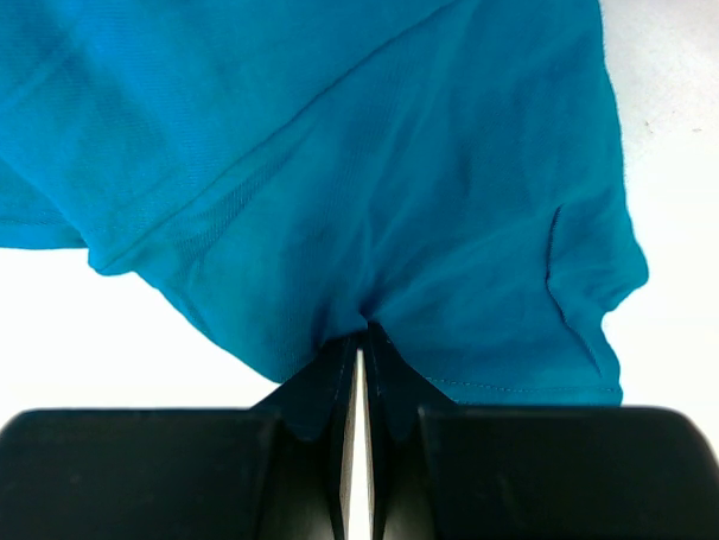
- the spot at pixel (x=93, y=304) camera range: 131 millimeters.
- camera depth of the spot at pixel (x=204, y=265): 113 millimeters.
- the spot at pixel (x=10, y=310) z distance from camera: 128 millimeters.
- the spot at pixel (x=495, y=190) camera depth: 122 millimeters.
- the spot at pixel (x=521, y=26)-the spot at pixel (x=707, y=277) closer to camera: The spot at pixel (x=521, y=26).
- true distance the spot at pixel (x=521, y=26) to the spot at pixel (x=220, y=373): 130 millimeters.
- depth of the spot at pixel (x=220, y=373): 153 millimeters.
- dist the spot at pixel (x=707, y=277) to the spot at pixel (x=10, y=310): 218 millimeters.
